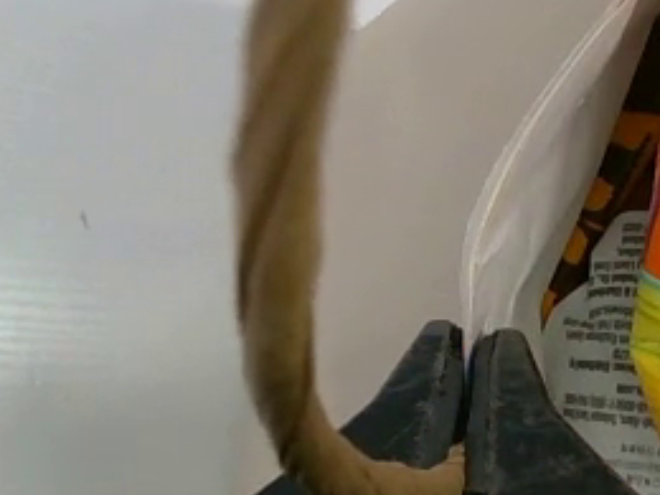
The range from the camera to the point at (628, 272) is 0.17 metres.
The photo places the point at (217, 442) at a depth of 0.38 metres.
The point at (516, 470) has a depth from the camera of 0.09 metres.
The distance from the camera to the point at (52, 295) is 0.38 metres.
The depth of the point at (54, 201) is 0.38 metres.
